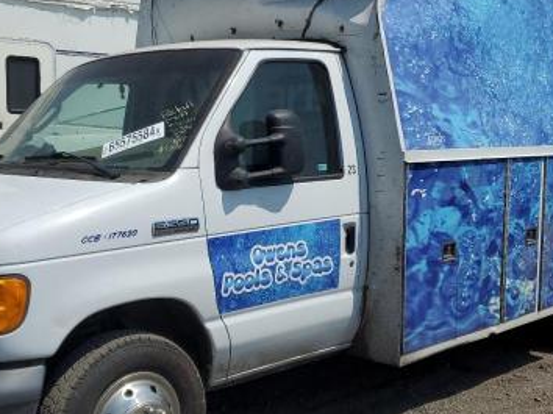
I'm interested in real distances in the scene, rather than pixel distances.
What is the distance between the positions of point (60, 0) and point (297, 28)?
5.18m

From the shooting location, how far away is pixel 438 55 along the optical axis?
5.08 metres

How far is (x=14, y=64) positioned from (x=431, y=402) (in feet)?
19.8

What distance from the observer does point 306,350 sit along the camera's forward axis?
15.0ft

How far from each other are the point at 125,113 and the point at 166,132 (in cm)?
48

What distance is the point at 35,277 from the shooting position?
3.38m

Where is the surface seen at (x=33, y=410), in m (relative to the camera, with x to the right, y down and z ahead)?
(-1.03, 0.86, 3.45)

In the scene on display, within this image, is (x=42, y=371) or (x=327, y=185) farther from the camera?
(x=327, y=185)

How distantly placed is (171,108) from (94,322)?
1184 millimetres

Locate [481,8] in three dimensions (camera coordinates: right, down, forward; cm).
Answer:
(131, -126, 555)

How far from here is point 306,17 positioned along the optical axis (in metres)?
4.97

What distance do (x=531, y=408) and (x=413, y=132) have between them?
6.64 feet

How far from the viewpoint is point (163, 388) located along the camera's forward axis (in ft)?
12.6

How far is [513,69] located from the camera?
227 inches

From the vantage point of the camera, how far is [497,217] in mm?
5500

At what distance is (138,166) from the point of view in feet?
13.3

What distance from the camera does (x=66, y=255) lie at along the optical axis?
3.49m

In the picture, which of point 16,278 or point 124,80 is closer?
point 16,278

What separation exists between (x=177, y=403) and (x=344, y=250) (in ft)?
4.37

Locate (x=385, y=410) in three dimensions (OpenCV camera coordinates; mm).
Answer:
(682, 1277, 5247)

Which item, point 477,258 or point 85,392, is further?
point 477,258

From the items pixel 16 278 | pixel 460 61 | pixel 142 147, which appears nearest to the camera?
pixel 16 278

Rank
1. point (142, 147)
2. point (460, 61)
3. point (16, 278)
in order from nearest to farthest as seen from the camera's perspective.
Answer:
point (16, 278) < point (142, 147) < point (460, 61)
